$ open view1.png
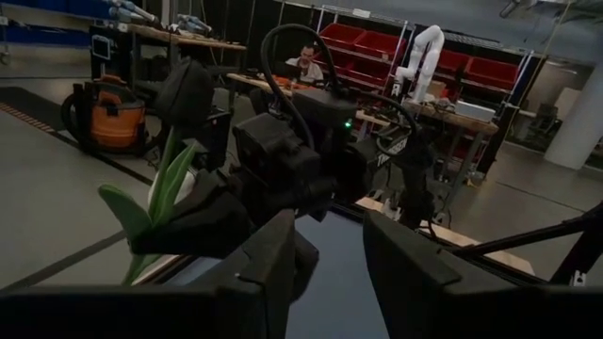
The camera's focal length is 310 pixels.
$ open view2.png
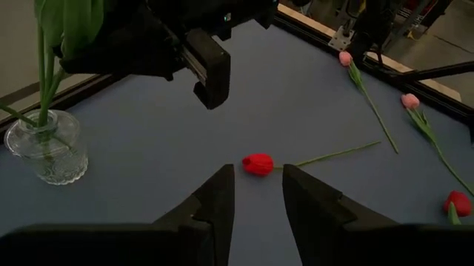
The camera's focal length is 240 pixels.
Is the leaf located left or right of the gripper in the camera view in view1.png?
left
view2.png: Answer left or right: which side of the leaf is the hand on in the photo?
right
